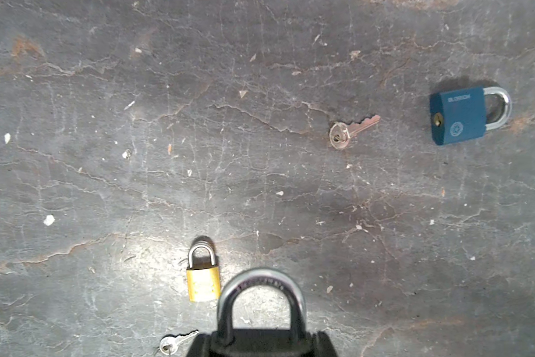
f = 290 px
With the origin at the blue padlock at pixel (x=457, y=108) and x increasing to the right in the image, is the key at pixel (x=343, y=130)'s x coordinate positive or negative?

negative

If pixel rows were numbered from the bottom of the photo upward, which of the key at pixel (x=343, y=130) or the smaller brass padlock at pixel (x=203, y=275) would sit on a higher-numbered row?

the key

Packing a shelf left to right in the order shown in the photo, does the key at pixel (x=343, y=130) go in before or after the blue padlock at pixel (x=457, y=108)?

before

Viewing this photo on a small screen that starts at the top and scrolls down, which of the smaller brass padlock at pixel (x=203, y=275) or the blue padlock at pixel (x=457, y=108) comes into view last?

the smaller brass padlock

